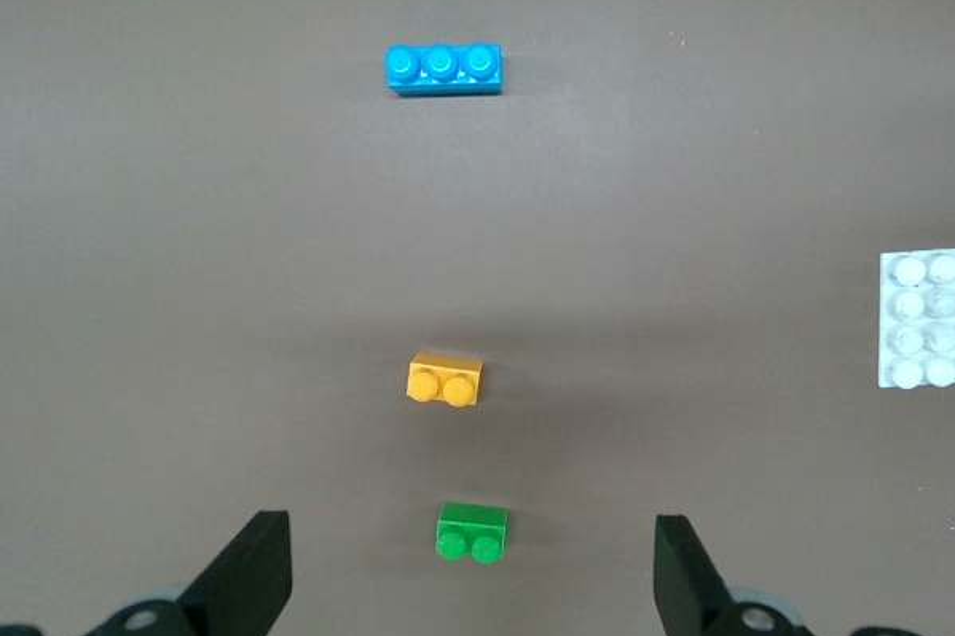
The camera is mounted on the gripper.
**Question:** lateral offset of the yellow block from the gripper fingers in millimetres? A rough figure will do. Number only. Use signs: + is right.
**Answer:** -52

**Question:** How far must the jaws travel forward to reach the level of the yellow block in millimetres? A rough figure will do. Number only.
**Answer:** 380

